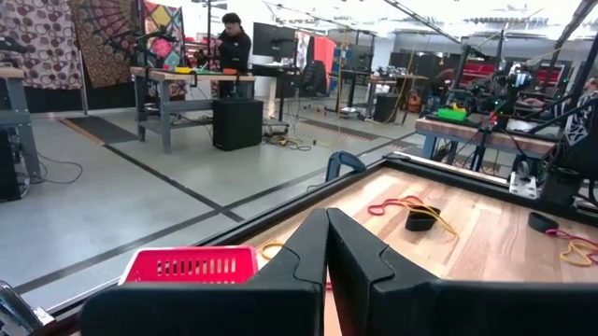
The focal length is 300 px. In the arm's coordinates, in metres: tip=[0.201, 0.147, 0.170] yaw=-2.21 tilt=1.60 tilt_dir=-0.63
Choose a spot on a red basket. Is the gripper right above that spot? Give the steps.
Red basket: pixel (222, 264)
Spot straight below the gripper: below the picture
Gap right in the picture ≈ -0.078 m
Gap up in the picture ≈ 0.154 m
Picture right, in the arm's axes = (cos(yaw), sin(yaw)) = (cos(-2.21), sin(-2.21)) = (-0.597, -0.803)
Picture up, in the arm's axes = (-sin(yaw), cos(yaw)) = (0.803, -0.597)
Move = gap right × picture right + gap up × picture up = -0.078 × (-0.597, -0.803) + 0.154 × (0.803, -0.597) = (0.170, -0.029) m
New position = tip + move = (0.201, 0.147) + (0.170, -0.029) = (0.371, 0.118) m
Length of the move = √(0.170² + (-0.029)²) = 0.172 m
Lined up (within 0.02 m)? 0.172 ≥ 0.02, so no
